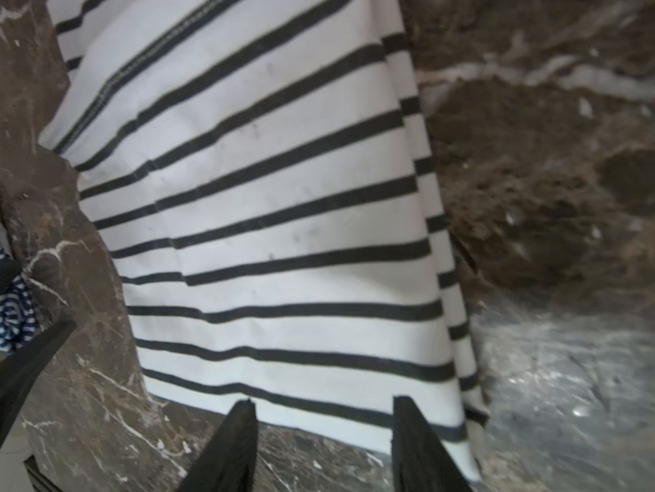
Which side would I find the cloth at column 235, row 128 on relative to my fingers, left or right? Pretty sure it's left.
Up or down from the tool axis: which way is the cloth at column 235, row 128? It's up.
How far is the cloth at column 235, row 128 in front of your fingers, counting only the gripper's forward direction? I'd say 64mm.
